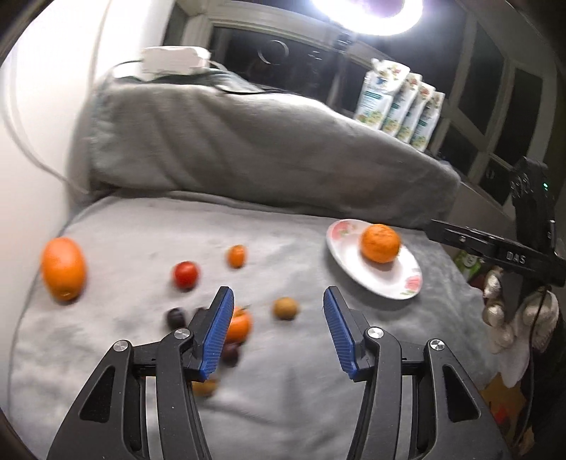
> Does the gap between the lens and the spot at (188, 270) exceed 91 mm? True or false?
true
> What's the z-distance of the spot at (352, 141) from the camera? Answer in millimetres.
I'd estimate 328 mm.
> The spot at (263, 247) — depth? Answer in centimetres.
I'd estimate 31.2 cm.
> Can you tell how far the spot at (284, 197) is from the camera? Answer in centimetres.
Estimated at 38.5 cm.
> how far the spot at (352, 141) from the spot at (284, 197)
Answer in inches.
Around 6.2 in.
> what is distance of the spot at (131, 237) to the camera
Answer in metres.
0.255 m from the camera.
